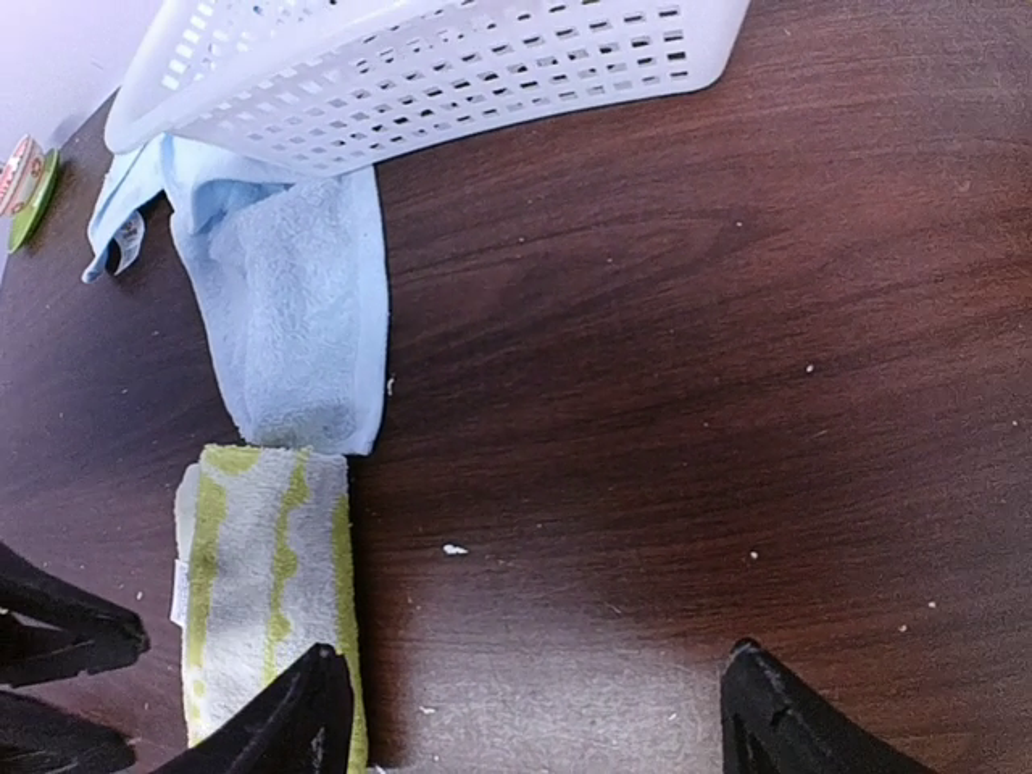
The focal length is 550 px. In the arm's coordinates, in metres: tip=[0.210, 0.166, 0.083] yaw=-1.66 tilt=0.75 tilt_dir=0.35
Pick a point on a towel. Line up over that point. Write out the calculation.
Towel: pixel (263, 528)
Spot straight below the gripper: (624, 611)
Error right in the picture ≈ -0.102 m
Error up in the picture ≈ 0.026 m
Picture right, in the arm's axes = (cos(yaw), sin(yaw)) = (cos(-1.66), sin(-1.66)) = (-0.089, -0.996)
Picture up, in the arm's axes = (-sin(yaw), cos(yaw)) = (0.996, -0.089)
Move = error right × picture right + error up × picture up = -0.102 × (-0.089, -0.996) + 0.026 × (0.996, -0.089) = (0.035, 0.099) m
Goal = tip + move = (0.210, 0.166) + (0.035, 0.099) = (0.245, 0.265) m
Length of the move = √(0.035² + 0.099²) = 0.105 m
Lined up to begin with (within 0.02 m)? 0.105 ≥ 0.02, so no
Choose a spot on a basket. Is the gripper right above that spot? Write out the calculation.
Basket: pixel (316, 87)
Spot straight below the gripper: (624, 611)
Error right in the picture ≈ -0.071 m
Error up in the picture ≈ 0.164 m
Picture right, in the arm's axes = (cos(yaw), sin(yaw)) = (cos(-1.66), sin(-1.66)) = (-0.089, -0.996)
Picture up, in the arm's axes = (-sin(yaw), cos(yaw)) = (0.996, -0.089)
Move = error right × picture right + error up × picture up = -0.071 × (-0.089, -0.996) + 0.164 × (0.996, -0.089) = (0.170, 0.056) m
Goal = tip + move = (0.210, 0.166) + (0.170, 0.056) = (0.380, 0.222) m
Length of the move = √(0.170² + 0.056²) = 0.179 m
Lined up (within 0.02 m)? 0.179 ≥ 0.02, so no
